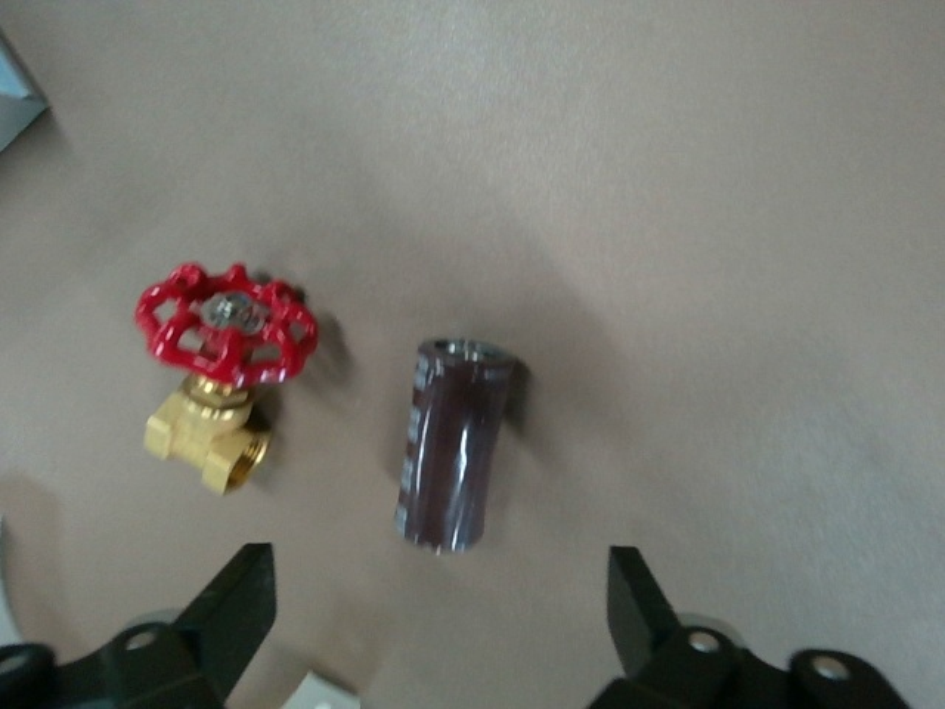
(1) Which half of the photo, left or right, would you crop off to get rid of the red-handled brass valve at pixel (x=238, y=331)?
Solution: Left.
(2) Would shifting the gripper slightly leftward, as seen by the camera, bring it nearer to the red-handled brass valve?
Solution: Yes.
